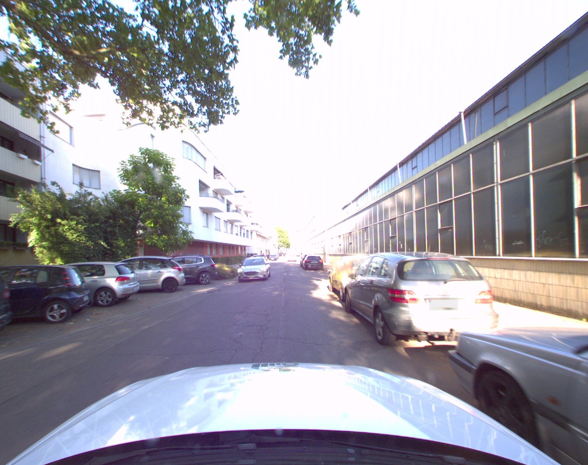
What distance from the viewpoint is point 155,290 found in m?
12.3

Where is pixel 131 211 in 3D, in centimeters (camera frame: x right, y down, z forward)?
(-1045, -134, 1785)

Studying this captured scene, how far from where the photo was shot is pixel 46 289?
6696 mm

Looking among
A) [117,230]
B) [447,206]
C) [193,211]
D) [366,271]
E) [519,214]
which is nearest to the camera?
[366,271]

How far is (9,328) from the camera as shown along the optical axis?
5068mm

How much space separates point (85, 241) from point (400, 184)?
1623cm

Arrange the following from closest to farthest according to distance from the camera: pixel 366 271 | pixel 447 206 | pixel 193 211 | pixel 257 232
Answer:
pixel 366 271 < pixel 447 206 < pixel 193 211 < pixel 257 232

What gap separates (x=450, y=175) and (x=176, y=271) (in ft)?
37.7

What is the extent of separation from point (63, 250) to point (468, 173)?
17.3m

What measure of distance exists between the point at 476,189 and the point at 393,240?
6.89 meters

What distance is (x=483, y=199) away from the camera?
8.77m

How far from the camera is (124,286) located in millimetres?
9346

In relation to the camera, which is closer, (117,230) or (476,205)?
(476,205)

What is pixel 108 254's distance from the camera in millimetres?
16844

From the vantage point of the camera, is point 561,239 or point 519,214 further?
point 519,214

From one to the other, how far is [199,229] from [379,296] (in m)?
25.4

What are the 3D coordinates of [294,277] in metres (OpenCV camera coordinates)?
(-0.06, 2.93, 18.79)

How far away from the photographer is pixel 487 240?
859 centimetres

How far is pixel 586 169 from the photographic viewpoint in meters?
5.99

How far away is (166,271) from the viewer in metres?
12.6

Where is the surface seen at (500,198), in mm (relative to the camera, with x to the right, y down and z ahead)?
(5372, -850, 8210)

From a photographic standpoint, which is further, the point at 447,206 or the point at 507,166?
the point at 447,206

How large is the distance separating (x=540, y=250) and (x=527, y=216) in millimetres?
879
